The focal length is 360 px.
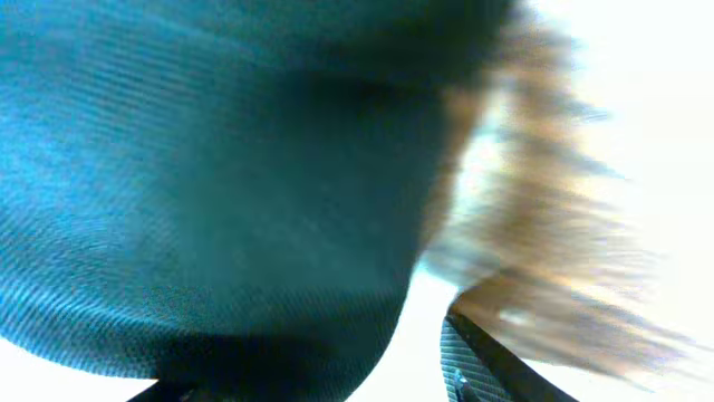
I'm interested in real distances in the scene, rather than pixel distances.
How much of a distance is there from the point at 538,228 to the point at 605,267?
16mm

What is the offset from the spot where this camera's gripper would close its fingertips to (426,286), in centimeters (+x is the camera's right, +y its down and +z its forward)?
(1.9, -1.2, 0.0)

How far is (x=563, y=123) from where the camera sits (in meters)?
0.073

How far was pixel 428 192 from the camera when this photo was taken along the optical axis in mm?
87

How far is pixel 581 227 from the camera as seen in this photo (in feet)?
0.256

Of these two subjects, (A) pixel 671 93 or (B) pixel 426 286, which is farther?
(B) pixel 426 286

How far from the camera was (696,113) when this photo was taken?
0.215 ft

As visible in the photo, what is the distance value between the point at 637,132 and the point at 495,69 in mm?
30

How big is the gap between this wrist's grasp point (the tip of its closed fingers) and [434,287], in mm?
24

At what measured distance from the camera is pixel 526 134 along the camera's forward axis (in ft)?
0.251

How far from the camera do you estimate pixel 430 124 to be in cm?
8.1

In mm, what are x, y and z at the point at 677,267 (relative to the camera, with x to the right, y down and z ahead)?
(67, 14, 74)

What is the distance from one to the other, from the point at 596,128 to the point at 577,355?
0.178 feet

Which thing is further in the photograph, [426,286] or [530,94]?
[426,286]

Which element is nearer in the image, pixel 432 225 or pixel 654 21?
pixel 654 21

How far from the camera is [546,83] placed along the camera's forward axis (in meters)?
0.072

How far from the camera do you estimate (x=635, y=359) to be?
8.2 centimetres

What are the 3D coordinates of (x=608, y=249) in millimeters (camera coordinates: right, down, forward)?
(55, 11, 78)

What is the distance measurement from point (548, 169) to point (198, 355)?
8.6cm

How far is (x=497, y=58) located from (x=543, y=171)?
2.6 cm

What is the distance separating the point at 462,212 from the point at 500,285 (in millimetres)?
20

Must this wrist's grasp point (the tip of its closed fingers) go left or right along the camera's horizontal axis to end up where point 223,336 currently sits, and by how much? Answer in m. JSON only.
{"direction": "left", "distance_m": 0.029}

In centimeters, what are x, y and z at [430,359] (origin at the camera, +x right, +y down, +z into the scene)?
(2.1, 4.5, 10.1)

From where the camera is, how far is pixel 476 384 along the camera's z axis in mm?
72
